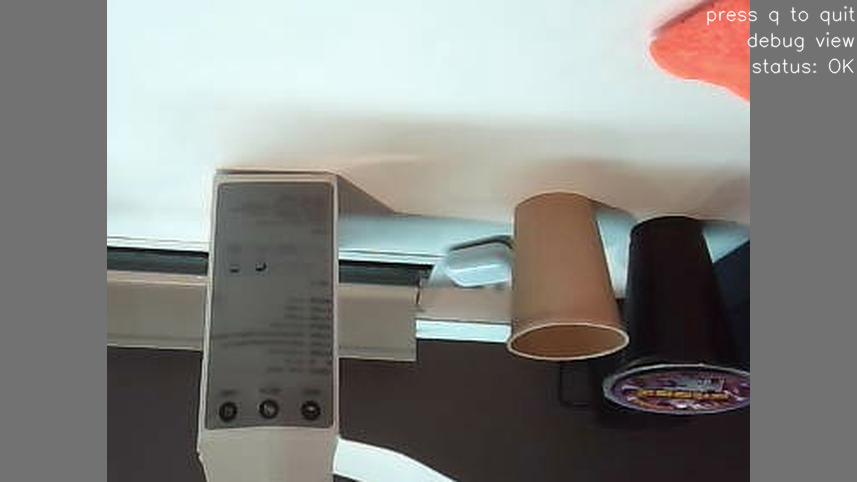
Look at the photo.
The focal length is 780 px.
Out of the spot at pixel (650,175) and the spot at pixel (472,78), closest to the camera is the spot at pixel (472,78).
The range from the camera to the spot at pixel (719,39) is 36.4 cm.
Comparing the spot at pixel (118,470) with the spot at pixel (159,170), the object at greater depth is the spot at pixel (118,470).
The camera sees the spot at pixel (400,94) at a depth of 41.4 cm.
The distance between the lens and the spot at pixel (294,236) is 47.5 cm.
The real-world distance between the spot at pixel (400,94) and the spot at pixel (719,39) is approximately 15.2 cm.
